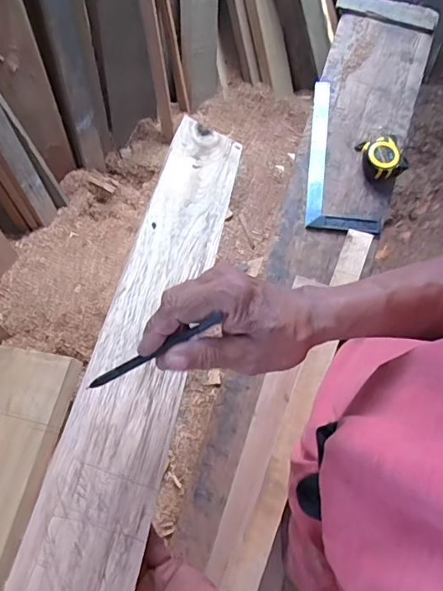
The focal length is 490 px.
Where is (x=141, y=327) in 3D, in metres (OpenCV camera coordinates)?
(-0.079, 0.032, 0.477)

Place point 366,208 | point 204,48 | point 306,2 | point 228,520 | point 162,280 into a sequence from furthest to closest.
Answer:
point 306,2
point 204,48
point 366,208
point 228,520
point 162,280

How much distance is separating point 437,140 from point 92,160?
1.00 meters

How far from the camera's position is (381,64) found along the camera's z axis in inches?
36.34

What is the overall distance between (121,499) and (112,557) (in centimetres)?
4.2

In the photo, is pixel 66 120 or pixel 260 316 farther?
pixel 66 120

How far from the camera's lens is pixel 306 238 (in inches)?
33.69

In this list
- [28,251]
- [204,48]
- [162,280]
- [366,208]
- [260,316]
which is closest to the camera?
[260,316]

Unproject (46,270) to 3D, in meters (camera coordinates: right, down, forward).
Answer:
(-0.357, -0.050, 0.984)

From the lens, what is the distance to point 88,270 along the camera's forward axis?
101.3 centimetres

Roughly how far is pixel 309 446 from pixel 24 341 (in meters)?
0.64

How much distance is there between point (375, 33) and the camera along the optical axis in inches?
37.51

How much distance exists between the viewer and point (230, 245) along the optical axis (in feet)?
3.51

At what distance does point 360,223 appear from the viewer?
852 mm

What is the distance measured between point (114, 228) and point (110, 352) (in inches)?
27.68

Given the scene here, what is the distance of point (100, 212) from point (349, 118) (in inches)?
23.32

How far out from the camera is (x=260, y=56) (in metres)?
1.43

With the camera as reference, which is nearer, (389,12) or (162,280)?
(162,280)

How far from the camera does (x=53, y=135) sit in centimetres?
104.8

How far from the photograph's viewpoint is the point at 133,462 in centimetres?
41.3

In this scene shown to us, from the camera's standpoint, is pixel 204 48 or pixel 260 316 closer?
pixel 260 316

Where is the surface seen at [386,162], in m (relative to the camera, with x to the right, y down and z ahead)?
(0.283, -0.228, 0.841)

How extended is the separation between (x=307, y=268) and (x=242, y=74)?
0.84 meters
